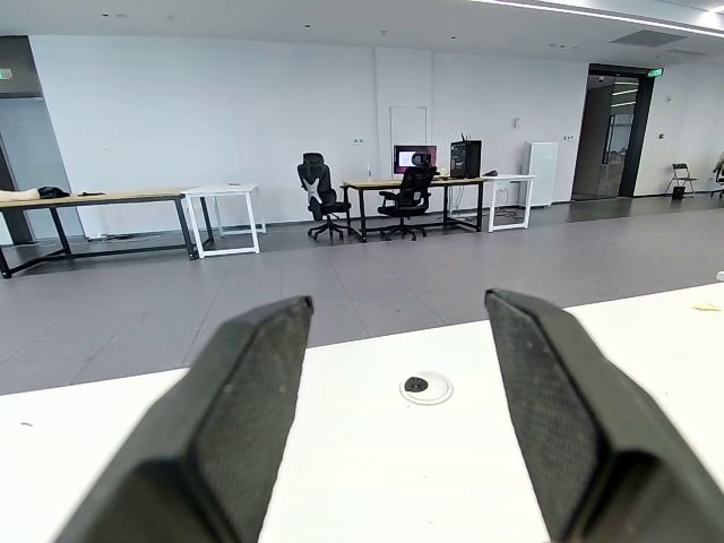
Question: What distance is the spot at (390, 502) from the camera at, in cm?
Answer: It's 26.6 cm away.

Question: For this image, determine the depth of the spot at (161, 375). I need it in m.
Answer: Roughly 0.425 m.

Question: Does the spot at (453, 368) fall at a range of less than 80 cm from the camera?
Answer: Yes

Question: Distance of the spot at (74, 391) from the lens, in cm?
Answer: Close to 39.5 cm.

